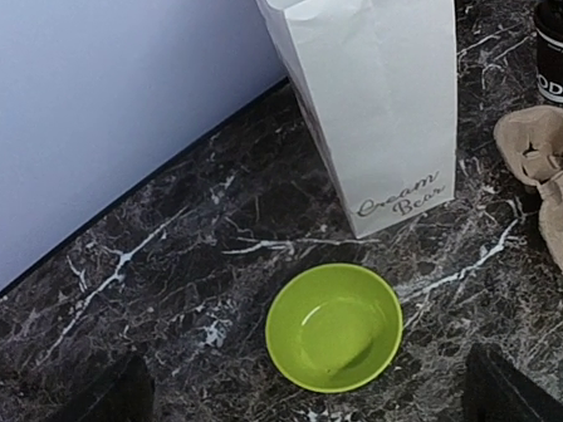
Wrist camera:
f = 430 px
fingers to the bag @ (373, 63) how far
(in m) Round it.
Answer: 0.23 m
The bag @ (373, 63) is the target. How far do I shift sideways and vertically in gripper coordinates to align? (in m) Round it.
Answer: 0.05 m right; 0.03 m up
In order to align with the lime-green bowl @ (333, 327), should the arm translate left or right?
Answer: Right
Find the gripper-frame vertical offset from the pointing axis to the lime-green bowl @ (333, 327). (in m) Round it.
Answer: 0.20 m down
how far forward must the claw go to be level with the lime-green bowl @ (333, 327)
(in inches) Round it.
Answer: 8 in
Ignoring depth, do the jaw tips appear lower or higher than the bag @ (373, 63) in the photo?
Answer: Lower
